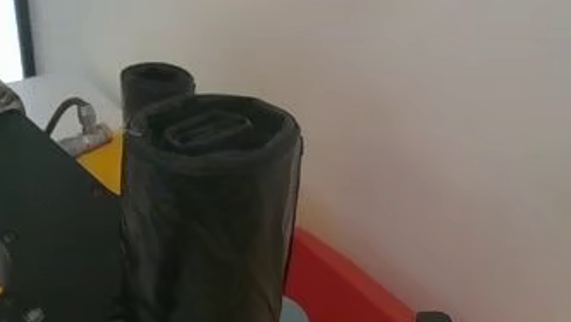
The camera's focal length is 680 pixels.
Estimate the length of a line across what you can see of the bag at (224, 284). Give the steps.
True size ≈ 3.9 cm
Opposite edges: (128, 282), (285, 286)
Size in pixels = √((285 - 128)² + (286 - 282)²) = 157 px
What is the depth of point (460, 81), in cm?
36.2
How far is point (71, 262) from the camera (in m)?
0.20
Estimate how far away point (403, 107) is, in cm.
40.3
